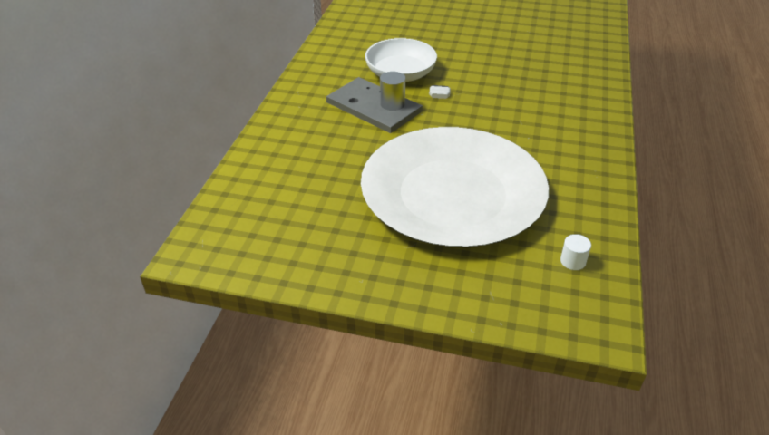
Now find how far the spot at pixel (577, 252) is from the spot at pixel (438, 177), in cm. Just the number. 20.2
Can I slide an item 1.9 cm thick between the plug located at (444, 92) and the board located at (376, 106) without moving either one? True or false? True.
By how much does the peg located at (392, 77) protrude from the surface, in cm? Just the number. 4.1
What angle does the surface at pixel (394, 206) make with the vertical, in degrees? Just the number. 69
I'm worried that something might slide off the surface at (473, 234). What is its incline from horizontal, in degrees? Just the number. 22
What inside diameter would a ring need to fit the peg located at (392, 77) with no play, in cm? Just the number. 3.4
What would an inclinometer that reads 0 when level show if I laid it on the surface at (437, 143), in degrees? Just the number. 22
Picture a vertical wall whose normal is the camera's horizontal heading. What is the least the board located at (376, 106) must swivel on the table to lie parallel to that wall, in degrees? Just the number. 40
